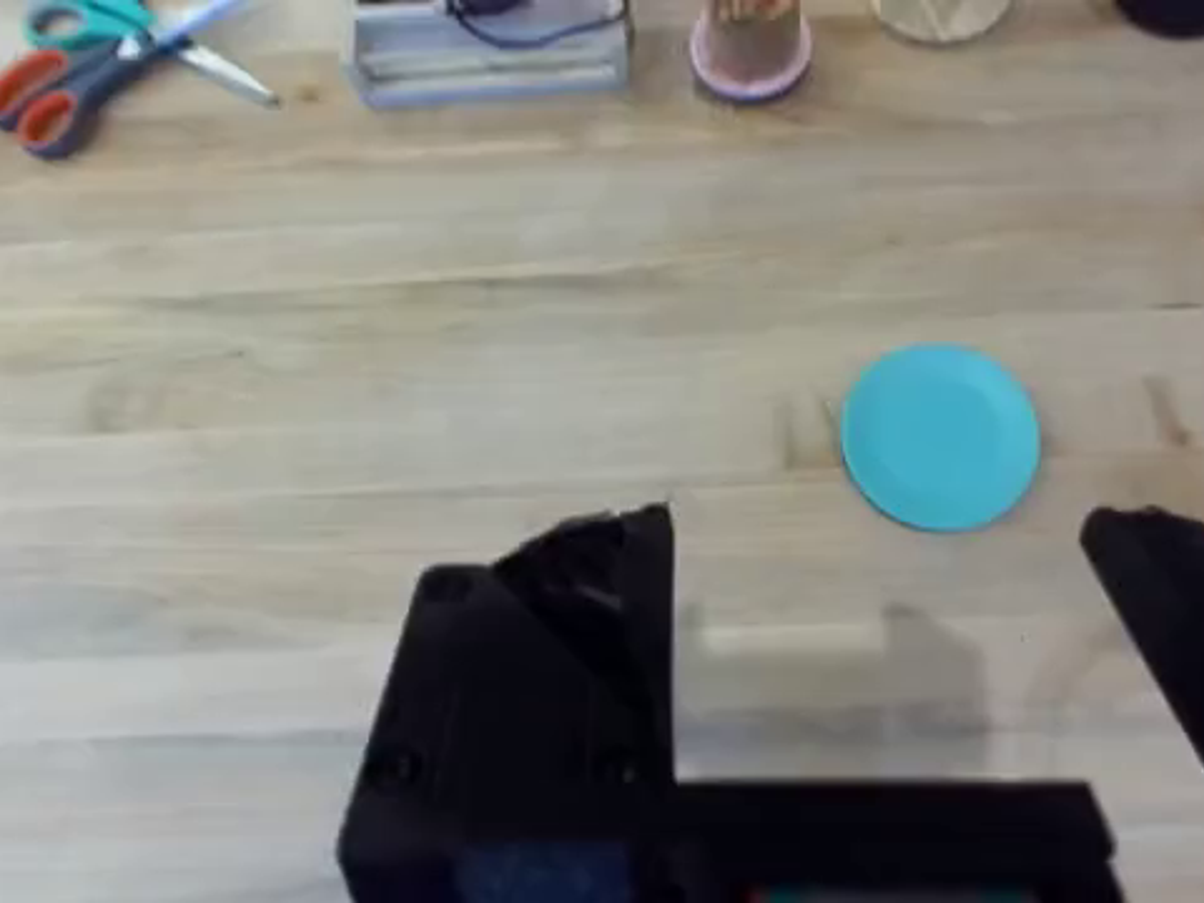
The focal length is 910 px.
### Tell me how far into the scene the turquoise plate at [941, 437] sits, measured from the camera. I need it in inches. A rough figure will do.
Somewhere near 21 in.

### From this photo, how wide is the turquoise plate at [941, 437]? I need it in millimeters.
The turquoise plate at [941, 437]: about 114 mm.

